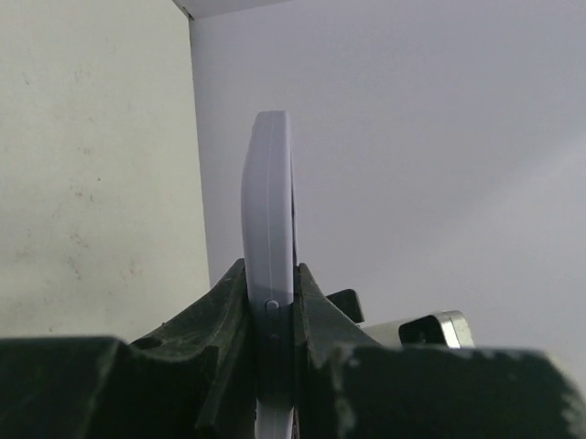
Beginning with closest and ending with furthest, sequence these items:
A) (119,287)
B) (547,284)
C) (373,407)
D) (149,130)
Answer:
1. (373,407)
2. (119,287)
3. (149,130)
4. (547,284)

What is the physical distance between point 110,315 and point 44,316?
0.10m

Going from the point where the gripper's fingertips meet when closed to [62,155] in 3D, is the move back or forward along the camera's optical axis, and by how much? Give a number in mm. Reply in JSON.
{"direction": "forward", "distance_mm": 279}

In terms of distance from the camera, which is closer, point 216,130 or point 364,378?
point 364,378

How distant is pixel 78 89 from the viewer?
0.46 meters

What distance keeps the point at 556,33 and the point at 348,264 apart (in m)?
0.59

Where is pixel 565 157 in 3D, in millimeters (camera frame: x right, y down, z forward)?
(520, -118, 756)

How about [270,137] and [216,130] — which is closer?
[270,137]

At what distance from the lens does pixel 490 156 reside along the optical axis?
2.533ft

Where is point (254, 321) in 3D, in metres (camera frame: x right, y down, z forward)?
(-0.010, 0.027, 0.105)

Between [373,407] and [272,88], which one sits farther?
[272,88]

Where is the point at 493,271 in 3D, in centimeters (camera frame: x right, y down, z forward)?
(39.2, 10.1, 77.2)

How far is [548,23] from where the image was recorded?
0.75 meters

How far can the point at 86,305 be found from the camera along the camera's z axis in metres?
0.44

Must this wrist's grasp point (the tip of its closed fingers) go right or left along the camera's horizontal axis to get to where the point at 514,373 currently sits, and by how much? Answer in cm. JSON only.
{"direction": "right", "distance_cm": 2.5}

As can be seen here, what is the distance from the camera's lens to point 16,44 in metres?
0.38

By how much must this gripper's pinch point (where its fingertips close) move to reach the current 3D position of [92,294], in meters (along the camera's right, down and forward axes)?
(-0.226, 0.069, 0.305)

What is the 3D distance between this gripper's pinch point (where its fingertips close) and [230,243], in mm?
695

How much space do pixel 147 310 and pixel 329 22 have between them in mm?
656

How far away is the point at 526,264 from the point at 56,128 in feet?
2.65

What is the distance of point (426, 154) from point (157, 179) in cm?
50.9

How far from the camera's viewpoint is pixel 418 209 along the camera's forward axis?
786mm

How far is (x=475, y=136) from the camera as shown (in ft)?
2.54

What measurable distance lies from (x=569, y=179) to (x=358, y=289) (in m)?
0.45

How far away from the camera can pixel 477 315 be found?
77.6cm

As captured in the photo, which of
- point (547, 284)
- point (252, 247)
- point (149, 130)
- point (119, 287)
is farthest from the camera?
point (547, 284)

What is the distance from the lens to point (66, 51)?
448 mm
